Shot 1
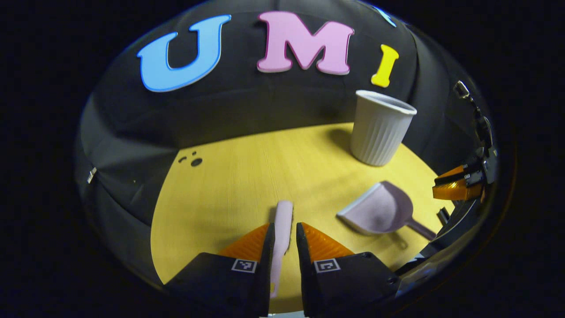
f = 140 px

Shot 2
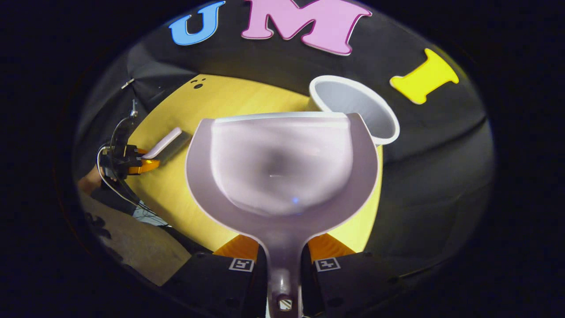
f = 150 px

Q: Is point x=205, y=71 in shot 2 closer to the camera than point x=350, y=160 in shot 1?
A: no
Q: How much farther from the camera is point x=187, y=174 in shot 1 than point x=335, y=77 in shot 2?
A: 13.9 cm
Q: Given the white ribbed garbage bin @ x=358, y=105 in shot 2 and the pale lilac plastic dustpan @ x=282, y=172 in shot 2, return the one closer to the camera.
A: the pale lilac plastic dustpan
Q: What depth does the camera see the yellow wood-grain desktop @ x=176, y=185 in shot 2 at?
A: 36.7 cm
